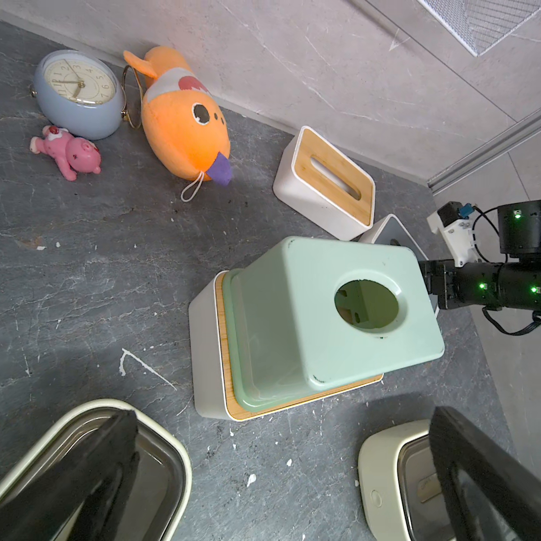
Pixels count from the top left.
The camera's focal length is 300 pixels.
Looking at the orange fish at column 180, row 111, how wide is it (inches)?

3.6

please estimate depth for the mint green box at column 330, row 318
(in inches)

8.8

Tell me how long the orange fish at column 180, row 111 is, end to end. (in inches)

7.1

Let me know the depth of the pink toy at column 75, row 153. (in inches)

12.9

